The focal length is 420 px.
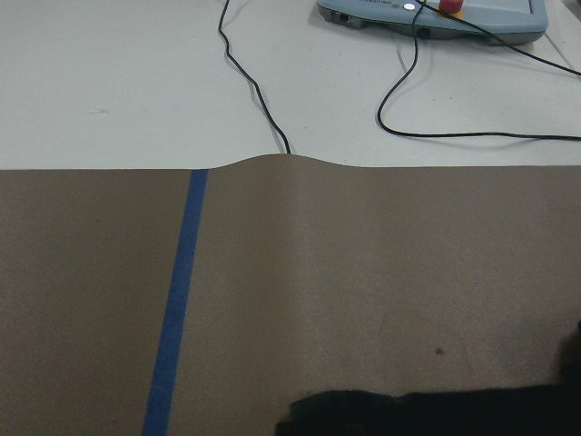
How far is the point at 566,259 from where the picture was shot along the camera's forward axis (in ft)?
0.72

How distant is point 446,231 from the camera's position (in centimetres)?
23.0

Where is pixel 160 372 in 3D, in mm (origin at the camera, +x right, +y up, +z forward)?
(-57, -66, 183)

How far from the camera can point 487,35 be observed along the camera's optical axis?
0.54 meters

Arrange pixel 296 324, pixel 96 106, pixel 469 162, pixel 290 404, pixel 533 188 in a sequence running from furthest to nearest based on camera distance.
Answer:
pixel 96 106 > pixel 469 162 > pixel 533 188 > pixel 296 324 > pixel 290 404

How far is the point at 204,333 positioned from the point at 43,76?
0.48m

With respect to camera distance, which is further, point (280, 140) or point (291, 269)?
point (280, 140)

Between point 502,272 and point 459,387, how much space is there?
0.07 meters

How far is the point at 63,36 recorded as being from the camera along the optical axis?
57.8 cm

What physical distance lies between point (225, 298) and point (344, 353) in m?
0.06

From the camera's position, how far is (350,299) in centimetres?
20.5

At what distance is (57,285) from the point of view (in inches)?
8.29

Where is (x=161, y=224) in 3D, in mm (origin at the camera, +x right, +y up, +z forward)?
(-72, -2, 234)

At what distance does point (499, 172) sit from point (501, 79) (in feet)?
1.03

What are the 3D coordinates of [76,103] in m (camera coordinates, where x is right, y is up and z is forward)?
(-0.245, 0.134, 0.481)

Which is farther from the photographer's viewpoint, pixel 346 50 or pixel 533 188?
pixel 346 50

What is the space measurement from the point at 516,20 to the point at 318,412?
56.6 centimetres

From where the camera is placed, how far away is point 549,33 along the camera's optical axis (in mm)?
578

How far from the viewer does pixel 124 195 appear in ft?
0.81

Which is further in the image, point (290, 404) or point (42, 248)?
point (42, 248)

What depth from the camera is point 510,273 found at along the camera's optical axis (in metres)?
0.21

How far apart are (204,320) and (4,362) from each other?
0.293 feet

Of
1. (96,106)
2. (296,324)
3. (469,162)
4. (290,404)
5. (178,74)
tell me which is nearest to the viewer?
(290,404)
